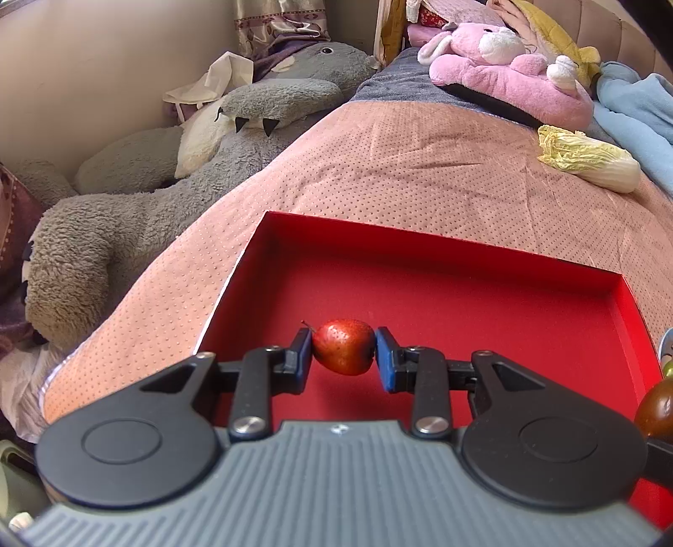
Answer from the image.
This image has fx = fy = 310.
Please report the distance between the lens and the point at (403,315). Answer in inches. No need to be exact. 8in
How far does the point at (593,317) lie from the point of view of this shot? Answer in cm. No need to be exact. 21cm
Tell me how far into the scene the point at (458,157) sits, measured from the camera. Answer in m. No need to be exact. 0.36m
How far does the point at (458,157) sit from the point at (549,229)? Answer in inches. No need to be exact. 6in
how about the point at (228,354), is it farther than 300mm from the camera no
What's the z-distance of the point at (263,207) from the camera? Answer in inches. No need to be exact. 11in
